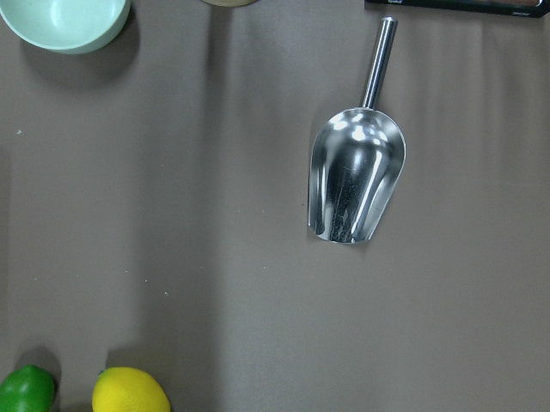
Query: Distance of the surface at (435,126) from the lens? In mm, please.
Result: 461 mm
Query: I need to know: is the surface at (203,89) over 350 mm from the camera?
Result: yes
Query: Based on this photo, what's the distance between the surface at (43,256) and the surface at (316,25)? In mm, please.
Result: 408 mm
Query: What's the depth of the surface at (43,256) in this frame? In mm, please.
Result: 447 mm
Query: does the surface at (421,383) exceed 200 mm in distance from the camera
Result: yes
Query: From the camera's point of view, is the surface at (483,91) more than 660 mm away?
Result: no
